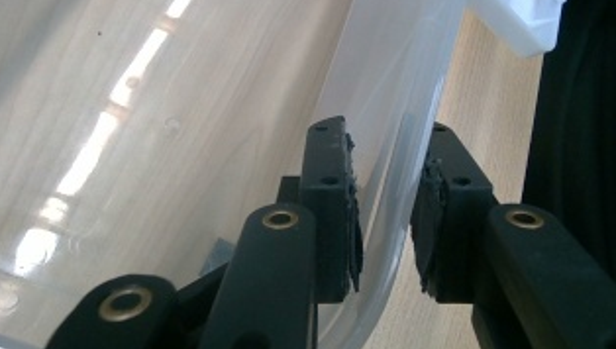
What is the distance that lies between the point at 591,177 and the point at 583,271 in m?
0.190

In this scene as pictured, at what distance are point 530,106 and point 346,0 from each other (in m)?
0.110

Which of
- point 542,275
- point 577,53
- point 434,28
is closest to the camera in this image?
point 542,275

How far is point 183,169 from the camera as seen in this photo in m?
0.176

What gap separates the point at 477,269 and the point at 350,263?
25mm

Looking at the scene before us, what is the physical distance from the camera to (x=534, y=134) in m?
0.230

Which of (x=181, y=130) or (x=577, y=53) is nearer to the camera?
(x=181, y=130)

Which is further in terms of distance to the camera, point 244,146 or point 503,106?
point 503,106

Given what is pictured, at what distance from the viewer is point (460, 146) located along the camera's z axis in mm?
96

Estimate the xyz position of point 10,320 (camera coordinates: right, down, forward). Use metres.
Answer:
(-0.094, 0.046, 0.145)

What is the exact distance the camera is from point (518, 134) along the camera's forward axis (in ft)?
0.670

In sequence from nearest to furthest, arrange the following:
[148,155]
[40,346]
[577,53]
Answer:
[40,346] < [148,155] < [577,53]

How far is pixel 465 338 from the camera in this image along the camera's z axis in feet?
0.561

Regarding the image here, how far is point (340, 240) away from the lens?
0.083 m

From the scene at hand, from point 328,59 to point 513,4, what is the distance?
91 millimetres

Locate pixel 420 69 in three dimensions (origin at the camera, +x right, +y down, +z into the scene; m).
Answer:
(0.024, -0.022, 0.087)

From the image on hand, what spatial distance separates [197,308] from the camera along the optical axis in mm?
72

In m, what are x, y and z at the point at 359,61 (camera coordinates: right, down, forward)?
(0.026, -0.055, 0.204)

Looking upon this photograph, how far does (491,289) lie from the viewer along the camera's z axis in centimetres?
7.5

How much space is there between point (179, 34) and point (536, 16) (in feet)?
0.485

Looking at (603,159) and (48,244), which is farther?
(603,159)

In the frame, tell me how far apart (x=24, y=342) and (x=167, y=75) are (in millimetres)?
109

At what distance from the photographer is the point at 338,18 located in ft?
0.691
